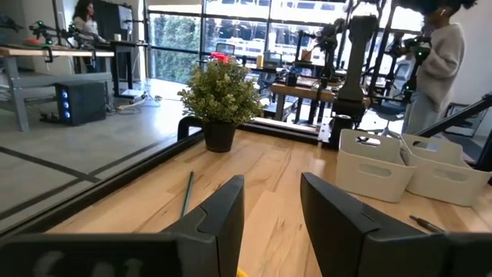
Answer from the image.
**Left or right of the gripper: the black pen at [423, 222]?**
right

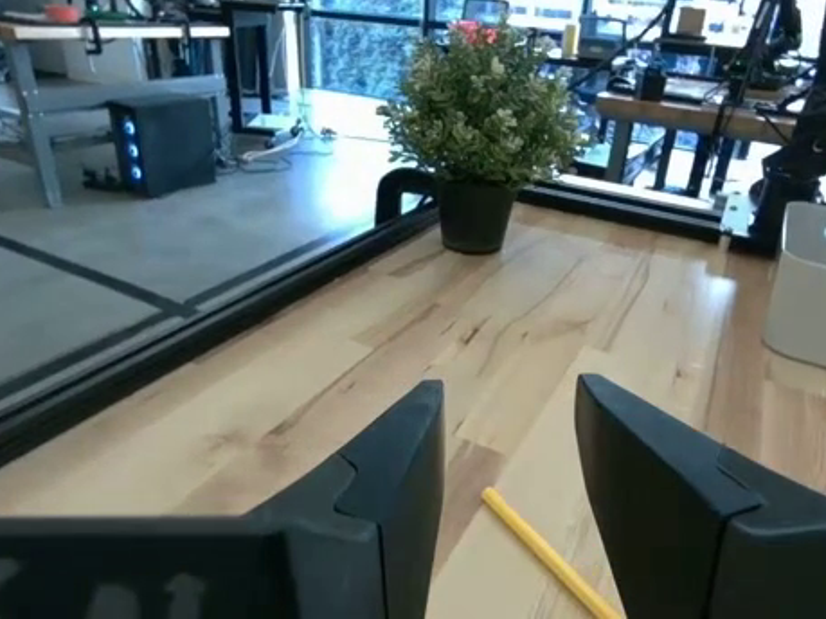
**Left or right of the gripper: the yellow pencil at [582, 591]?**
right

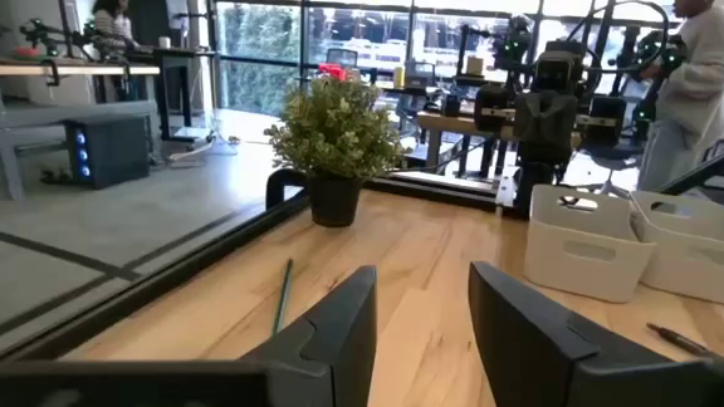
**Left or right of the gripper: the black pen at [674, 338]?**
right

